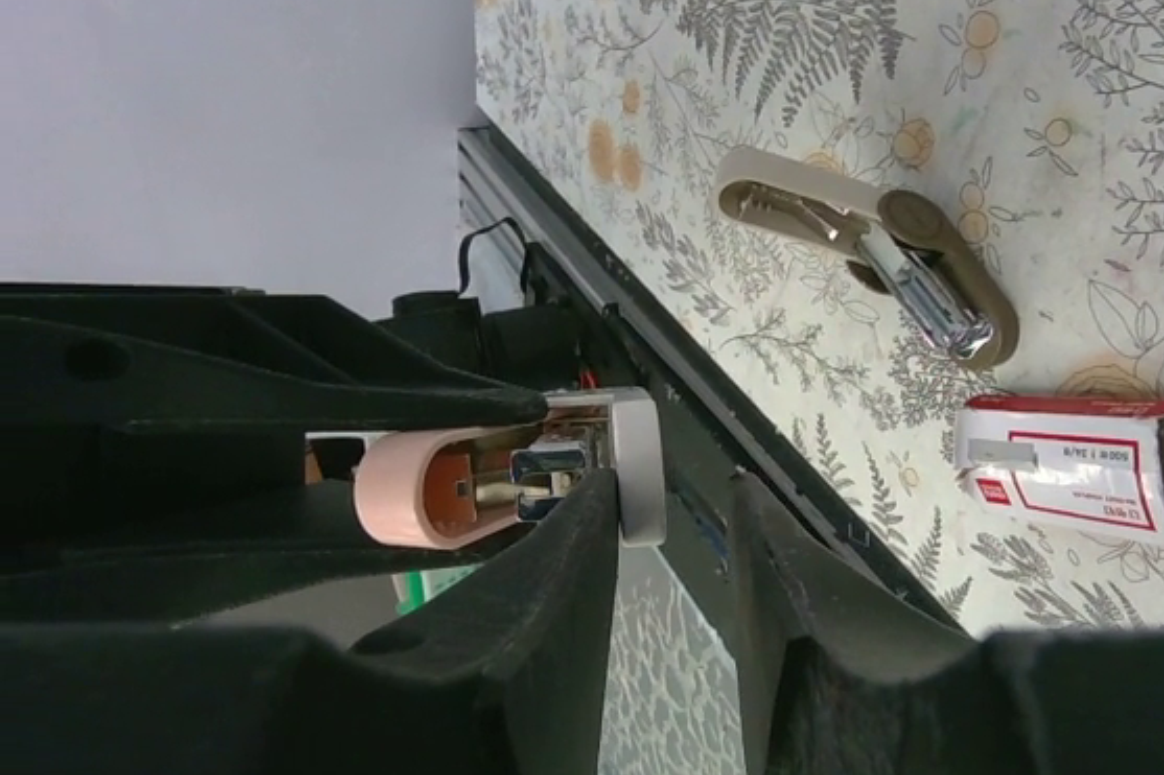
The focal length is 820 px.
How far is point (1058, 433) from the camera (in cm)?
23.5
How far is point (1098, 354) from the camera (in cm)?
23.9
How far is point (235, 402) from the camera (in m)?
0.149
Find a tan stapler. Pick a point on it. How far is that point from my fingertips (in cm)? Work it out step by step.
Where the fingertips would meet: at (672, 479), depth ≈ 14.9 cm
Tan stapler: at (899, 243), depth ≈ 27.0 cm
Ahead = object depth − fingertip depth = 27.0 − 14.9 = 12.1 cm
Right of the fingertips ≈ 7.4 cm
Down from the fingertips ≈ -6.3 cm
Total distance = √(ahead² + right² + down²) = √(12.1² + 7.4² + (-6.3)²) = 15.5 cm
